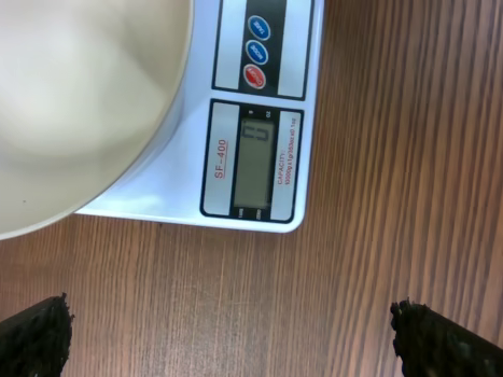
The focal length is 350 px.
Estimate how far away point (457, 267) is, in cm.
21.9
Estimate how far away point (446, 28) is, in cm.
21.7
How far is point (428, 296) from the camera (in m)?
0.220
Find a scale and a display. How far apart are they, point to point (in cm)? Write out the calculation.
Scale: at (224, 179), depth ≈ 20.2 cm
Display: at (253, 179), depth ≈ 20.4 cm
Gap across the image ≈ 1.7 cm
Depth gap = 20.4 - 20.2 = 0.2 cm
Distance = √(gap across the image² + depth gap²) = √(1.7² + 0.2²) = 1.7 cm
